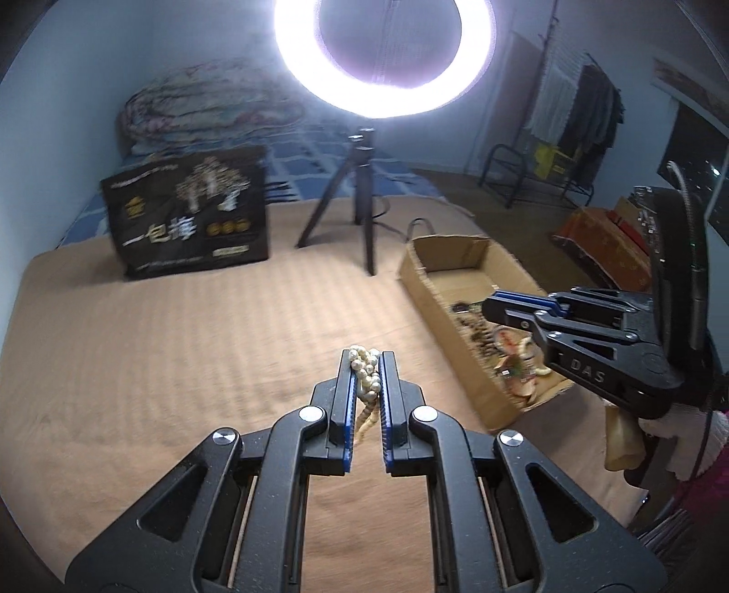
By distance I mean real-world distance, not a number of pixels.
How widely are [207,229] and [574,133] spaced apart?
2464 mm

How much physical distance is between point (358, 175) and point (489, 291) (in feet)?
0.868

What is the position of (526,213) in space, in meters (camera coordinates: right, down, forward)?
(1.155, -0.530, 1.718)

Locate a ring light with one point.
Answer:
[385, 55]

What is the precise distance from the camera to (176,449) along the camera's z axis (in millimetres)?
180

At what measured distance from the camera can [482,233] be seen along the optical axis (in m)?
0.593

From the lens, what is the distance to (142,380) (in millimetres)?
216

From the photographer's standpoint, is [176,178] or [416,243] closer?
[176,178]

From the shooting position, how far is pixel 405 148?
175.6 cm

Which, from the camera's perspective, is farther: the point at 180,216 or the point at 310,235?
the point at 310,235

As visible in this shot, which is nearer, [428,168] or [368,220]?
[368,220]

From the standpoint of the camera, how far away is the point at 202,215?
318mm

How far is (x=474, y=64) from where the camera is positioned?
10.13 inches

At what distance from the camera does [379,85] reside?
0.902 ft

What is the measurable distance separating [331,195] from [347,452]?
14.49 inches

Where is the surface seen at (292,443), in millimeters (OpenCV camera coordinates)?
(-19, 42, 65)

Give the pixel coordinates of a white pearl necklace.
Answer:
[365,372]

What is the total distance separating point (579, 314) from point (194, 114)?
112.4 cm

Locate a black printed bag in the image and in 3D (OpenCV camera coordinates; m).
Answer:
[192, 215], at (-0.228, -0.096, 0.312)

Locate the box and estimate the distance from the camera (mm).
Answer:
(438, 256), 410 mm

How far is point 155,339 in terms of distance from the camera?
255 millimetres

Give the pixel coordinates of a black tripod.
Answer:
(360,201)

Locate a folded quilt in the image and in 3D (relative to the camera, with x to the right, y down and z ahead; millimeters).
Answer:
(205, 105), at (-558, -637, 713)
